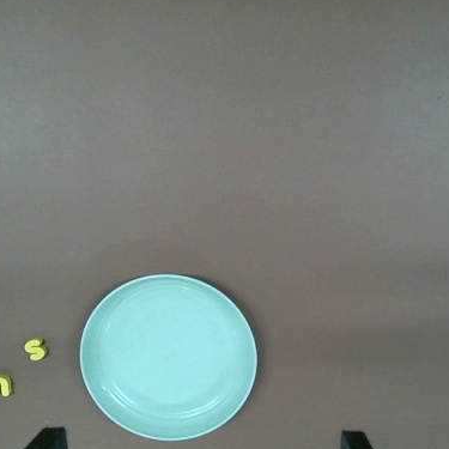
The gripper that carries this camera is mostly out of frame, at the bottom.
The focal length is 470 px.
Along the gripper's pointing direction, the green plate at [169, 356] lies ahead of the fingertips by 37 cm.
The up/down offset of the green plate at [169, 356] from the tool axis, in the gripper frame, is 8 cm down.
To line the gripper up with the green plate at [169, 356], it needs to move 7 cm to the left.
